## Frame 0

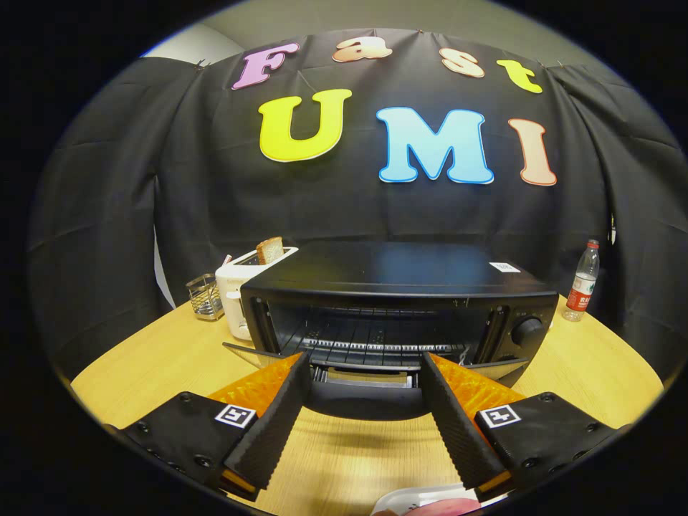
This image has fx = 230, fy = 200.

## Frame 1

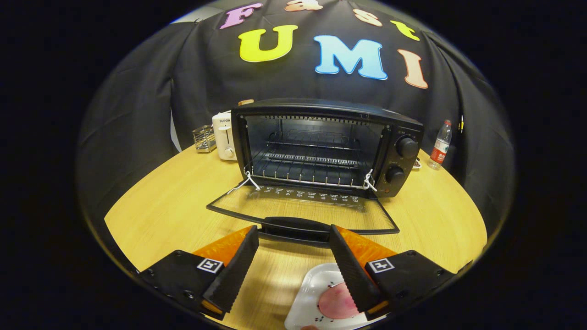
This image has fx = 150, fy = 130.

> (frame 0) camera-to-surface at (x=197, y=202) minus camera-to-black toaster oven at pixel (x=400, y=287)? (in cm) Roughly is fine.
Around 51 cm deeper.
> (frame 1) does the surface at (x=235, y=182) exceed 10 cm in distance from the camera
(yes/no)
Yes
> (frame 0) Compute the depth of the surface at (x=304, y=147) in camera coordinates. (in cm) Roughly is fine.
That's 61 cm.
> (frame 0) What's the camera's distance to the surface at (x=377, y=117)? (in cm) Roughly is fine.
Around 56 cm.
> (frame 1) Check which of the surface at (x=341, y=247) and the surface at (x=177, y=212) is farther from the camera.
The surface at (x=177, y=212) sits farther back.
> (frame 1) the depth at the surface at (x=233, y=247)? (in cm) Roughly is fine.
The surface at (x=233, y=247) sits about 9 cm away.
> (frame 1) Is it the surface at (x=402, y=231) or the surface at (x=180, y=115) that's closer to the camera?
Looks like the surface at (x=402, y=231).
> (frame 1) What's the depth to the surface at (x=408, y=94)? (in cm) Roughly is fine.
About 49 cm from the camera.
